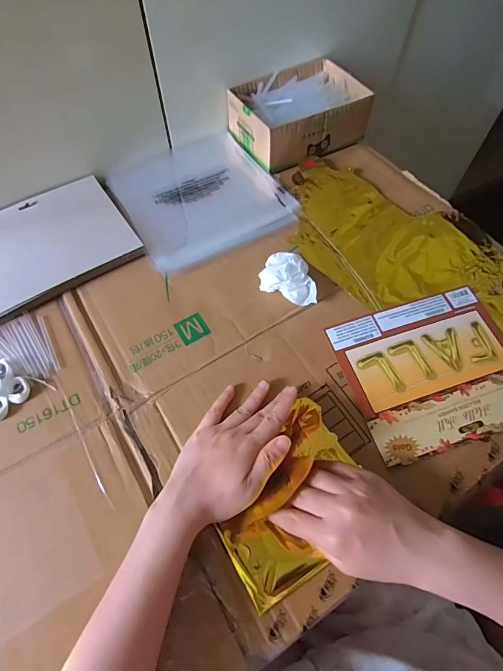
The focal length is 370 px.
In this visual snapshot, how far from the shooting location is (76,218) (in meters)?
0.500

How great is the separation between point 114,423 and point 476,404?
375mm

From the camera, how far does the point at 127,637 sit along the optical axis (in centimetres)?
25.0

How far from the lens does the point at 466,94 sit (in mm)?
1110

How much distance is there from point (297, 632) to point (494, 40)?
1381mm

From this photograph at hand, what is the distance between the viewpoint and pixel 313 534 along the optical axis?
293 millimetres

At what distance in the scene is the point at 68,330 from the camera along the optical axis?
43.4 centimetres

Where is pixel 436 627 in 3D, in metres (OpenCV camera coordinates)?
(0.198, 0.313, 0.397)

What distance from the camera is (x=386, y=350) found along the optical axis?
41.3cm

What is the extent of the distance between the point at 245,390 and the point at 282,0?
24.64 inches

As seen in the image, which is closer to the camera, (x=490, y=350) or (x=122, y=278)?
(x=490, y=350)

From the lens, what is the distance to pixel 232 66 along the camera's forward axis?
2.081 ft

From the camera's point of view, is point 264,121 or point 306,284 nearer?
point 306,284

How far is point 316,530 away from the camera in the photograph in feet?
0.966

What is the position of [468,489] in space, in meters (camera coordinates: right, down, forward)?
(0.208, 0.147, 0.354)

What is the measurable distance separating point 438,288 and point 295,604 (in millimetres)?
379

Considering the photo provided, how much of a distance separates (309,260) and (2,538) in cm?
43.4

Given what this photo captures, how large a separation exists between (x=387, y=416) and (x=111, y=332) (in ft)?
1.046

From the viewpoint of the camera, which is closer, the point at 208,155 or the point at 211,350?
the point at 211,350

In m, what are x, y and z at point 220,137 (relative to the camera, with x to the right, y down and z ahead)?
(-0.052, -0.334, 0.624)

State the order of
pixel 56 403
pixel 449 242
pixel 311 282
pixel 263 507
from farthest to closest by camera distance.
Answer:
pixel 449 242
pixel 311 282
pixel 56 403
pixel 263 507

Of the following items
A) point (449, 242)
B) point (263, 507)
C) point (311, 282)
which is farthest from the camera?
point (449, 242)

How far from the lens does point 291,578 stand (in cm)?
31.8
